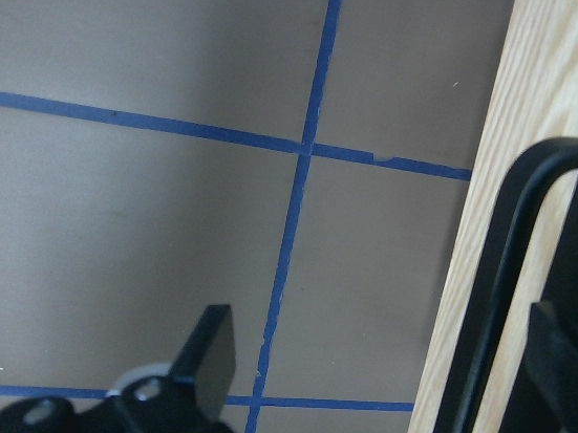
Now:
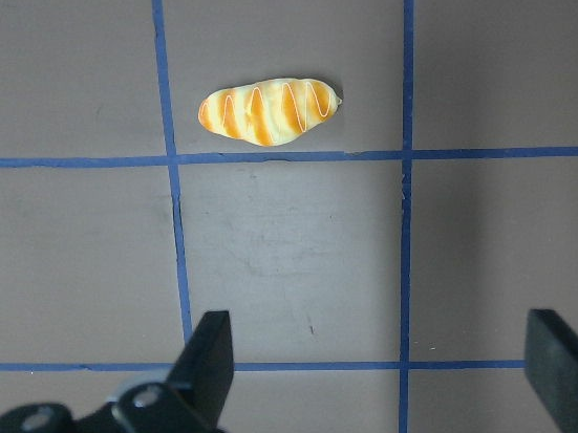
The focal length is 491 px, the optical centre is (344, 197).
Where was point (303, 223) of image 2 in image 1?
out of view
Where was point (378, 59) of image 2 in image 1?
out of view
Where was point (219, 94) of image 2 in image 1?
out of view
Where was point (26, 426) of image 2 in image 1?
on the gripper
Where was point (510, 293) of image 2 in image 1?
[114, 304]
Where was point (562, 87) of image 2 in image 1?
[199, 38]
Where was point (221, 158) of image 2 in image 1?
out of view
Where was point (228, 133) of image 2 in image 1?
out of view
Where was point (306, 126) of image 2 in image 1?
out of view
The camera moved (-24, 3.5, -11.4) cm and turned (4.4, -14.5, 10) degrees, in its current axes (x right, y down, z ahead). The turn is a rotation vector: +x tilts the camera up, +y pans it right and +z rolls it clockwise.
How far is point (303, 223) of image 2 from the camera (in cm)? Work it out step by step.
In image 1: out of view, so can't triangulate
Depth ≈ 51.4 cm
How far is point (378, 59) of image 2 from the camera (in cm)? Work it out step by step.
In image 1: out of view, so can't triangulate
Depth ≈ 47.4 cm
